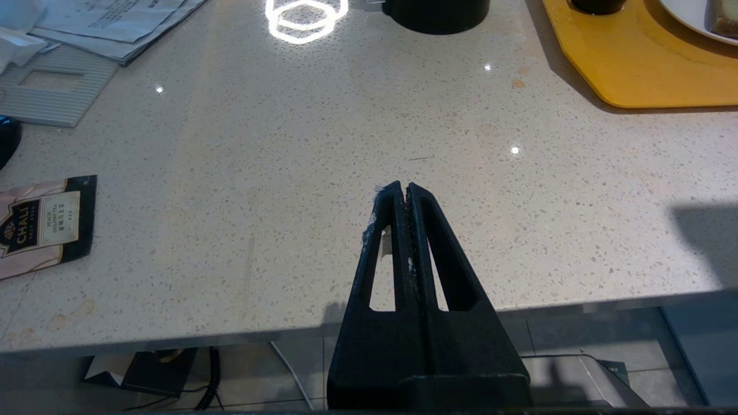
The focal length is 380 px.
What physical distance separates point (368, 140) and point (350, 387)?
0.324m

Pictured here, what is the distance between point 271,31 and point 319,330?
1.241ft

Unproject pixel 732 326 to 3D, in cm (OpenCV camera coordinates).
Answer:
(102.6, 31.9, 104.3)

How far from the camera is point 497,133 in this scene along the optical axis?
1.233ft

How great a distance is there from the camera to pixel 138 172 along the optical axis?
1.191ft

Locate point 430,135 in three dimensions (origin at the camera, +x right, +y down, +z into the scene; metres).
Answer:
(0.063, -0.078, 0.377)

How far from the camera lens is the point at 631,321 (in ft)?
3.699

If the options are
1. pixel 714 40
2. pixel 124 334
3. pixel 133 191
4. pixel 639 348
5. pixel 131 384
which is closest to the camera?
pixel 124 334

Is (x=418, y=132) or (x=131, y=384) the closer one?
(x=418, y=132)

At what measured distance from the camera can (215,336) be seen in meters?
0.285

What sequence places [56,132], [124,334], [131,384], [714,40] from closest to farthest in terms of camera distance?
[124,334]
[56,132]
[714,40]
[131,384]

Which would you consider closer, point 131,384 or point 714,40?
point 714,40

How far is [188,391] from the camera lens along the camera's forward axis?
3.409ft

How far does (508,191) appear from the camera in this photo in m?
0.341

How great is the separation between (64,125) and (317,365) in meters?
0.886

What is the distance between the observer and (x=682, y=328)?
41.71 inches

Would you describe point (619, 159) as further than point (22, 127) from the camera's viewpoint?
No

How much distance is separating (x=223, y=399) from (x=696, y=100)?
3.848 feet

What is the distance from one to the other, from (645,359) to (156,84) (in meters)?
1.349

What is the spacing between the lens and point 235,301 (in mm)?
296

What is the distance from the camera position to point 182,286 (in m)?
0.303

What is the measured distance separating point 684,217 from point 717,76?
202mm

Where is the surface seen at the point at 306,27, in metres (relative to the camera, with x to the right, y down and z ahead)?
(-0.077, -0.234, 0.473)
